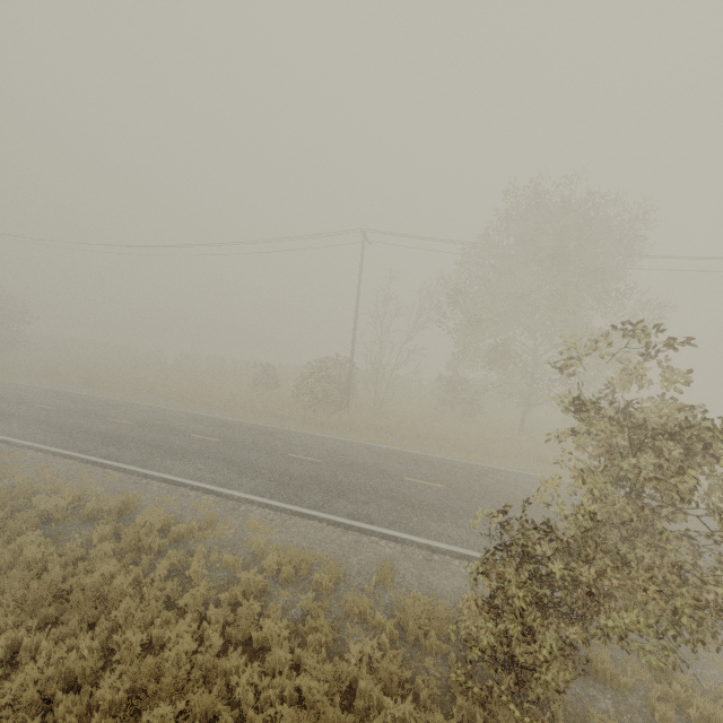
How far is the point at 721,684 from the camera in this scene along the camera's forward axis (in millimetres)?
6633

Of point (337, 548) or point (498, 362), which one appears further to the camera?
point (498, 362)

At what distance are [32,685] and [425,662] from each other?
6.16 metres

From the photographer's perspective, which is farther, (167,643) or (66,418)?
(66,418)

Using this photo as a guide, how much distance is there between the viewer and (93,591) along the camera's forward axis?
7.41m

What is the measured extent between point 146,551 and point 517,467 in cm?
1482

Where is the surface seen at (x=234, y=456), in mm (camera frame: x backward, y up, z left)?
(-14570, -3847, 5122)

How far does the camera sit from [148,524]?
9.16m

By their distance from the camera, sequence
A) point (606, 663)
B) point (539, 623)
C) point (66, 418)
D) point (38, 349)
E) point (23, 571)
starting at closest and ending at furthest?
point (539, 623), point (606, 663), point (23, 571), point (66, 418), point (38, 349)

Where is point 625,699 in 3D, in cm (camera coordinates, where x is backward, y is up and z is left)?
(-618, -579, -451)

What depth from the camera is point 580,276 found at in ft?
55.4

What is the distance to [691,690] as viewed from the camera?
6.45 m

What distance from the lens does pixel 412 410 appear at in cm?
2561

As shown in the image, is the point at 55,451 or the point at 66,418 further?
the point at 66,418

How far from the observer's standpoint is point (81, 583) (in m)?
7.45

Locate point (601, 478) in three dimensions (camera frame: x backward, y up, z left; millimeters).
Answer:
(-5461, -1766, -3626)

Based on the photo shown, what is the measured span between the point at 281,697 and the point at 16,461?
13461 mm

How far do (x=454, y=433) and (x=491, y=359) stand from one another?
509 centimetres

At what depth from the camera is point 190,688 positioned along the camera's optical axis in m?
5.59

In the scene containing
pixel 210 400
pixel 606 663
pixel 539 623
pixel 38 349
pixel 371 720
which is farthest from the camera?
pixel 38 349

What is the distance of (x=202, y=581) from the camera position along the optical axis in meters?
7.42

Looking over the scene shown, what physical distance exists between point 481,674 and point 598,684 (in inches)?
81.7

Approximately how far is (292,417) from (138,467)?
9878mm
